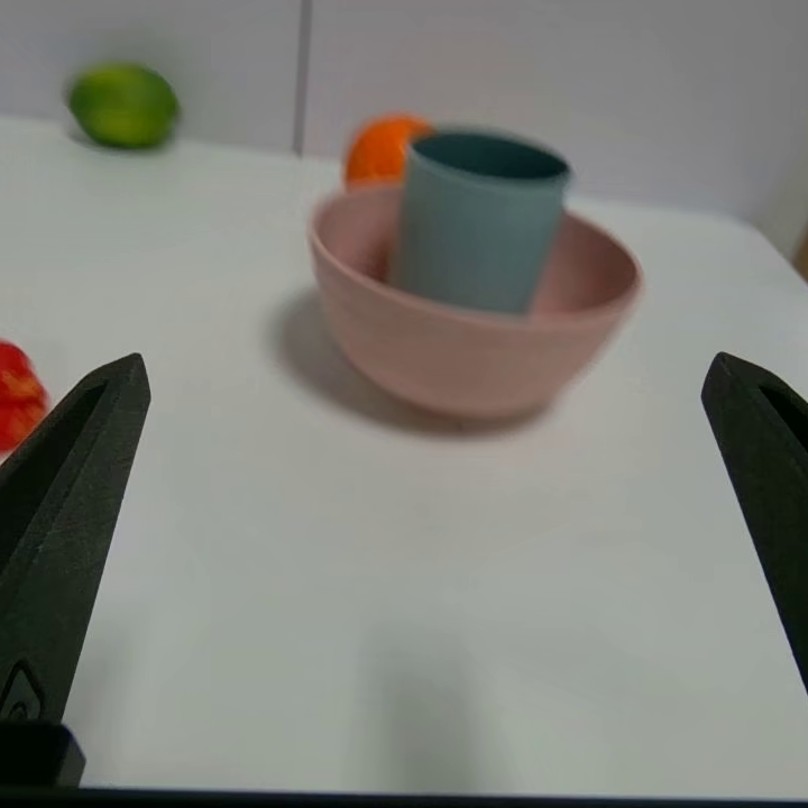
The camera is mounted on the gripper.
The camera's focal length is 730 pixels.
Imagine the robot picked up the lime and placed it at the grey-blue cylindrical cup. Would it have moved the object closer to the camera or farther from the camera?
Options: closer | farther
closer
Does the lime have a width smaller than 40 mm?
Options: No | Yes
No
With the lime as reference, answer right or left: where is the grey-blue cylindrical cup in the image?
Options: right | left
right
Which side of the image would the bowl seen at column 471, row 363 move toward on its way to the lime, the left or the right?
Options: right | left
left
would the lime travel farther from the camera or closer to it on its way to the bowl seen at column 471, row 363?
Options: closer | farther
closer
If someone slid the lime over to the bowl seen at column 471, row 363, would it travel up or down in the frame?
Options: down | up
down
